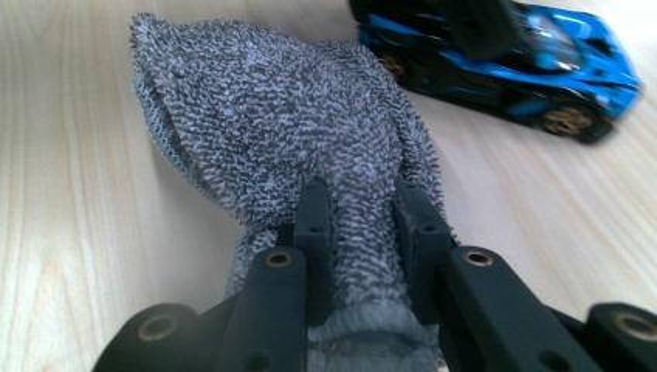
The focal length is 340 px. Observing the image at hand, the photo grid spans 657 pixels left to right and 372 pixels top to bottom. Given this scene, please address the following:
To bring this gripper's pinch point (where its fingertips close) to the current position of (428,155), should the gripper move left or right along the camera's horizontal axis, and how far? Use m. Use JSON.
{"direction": "right", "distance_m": 0.025}

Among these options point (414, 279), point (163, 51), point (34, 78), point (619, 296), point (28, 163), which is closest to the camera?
point (414, 279)

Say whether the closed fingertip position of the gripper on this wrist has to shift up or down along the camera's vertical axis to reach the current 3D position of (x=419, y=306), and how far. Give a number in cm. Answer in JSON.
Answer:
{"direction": "down", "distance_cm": 1.9}

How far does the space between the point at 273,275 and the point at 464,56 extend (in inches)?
5.74

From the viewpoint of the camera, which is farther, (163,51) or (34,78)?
(34,78)

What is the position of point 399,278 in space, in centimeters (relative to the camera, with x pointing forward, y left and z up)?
(7.4, -1.6, -2.0)

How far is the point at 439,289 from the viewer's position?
70 mm

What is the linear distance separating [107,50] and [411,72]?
0.570ft

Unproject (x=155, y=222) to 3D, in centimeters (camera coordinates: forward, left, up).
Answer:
(14.5, 7.4, -1.6)

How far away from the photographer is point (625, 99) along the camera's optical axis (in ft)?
0.52

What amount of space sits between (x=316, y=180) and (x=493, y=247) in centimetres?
9.5

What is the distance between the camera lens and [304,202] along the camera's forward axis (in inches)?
3.15

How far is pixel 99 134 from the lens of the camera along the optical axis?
166 mm

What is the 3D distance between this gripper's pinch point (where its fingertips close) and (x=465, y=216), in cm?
6.4

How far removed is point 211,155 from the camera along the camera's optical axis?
0.09 metres

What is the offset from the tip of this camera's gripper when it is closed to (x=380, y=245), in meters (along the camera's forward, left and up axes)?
(-0.035, -0.003, -0.007)

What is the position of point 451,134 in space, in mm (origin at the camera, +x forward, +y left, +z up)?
(170, -62, 26)

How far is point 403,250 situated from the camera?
0.251 ft

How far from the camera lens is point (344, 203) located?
0.275 ft

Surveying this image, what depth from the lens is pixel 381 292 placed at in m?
0.07

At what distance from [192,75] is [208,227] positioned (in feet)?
0.23

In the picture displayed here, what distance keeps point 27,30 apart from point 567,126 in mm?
308

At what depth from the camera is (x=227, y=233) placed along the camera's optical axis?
143 mm

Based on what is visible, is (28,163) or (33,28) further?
(33,28)

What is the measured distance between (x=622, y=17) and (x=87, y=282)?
328mm

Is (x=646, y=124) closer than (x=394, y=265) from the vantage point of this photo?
No

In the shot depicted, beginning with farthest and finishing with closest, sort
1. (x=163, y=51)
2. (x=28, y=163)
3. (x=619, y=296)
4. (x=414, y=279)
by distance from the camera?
(x=28, y=163), (x=619, y=296), (x=163, y=51), (x=414, y=279)
